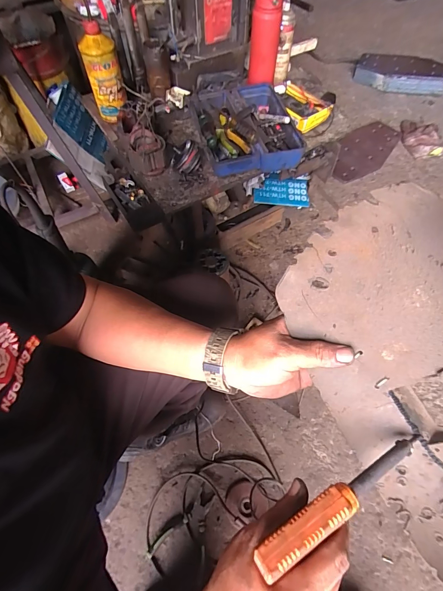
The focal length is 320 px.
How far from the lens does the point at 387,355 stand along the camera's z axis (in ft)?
0.928

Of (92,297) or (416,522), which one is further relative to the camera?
(92,297)

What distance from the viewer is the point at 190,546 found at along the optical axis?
69.2 centimetres

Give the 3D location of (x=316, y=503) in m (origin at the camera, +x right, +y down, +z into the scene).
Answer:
(0.074, 0.163, 0.254)

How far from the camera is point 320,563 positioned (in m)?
0.238

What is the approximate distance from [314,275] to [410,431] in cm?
16.3

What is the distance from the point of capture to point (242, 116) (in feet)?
2.681

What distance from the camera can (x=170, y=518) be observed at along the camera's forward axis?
722 mm

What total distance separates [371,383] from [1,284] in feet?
1.095

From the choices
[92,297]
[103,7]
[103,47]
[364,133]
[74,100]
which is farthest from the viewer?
[364,133]

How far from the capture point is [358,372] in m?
0.299

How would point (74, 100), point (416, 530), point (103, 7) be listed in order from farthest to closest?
point (74, 100) > point (103, 7) > point (416, 530)

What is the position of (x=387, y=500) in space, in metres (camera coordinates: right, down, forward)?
(0.152, 0.188, 0.297)

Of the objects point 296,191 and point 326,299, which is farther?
point 296,191

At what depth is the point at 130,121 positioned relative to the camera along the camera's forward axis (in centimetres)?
80.8

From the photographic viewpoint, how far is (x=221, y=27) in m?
0.876

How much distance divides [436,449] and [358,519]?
586mm

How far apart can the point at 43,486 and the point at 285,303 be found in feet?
0.901

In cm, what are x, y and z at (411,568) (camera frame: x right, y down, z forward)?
(39.8, 57.3, 67.8)

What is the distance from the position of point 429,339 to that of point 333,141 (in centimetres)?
81.1

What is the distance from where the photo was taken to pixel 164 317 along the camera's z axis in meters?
0.383

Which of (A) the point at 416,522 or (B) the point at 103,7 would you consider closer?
(A) the point at 416,522

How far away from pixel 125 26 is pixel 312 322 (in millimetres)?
1001
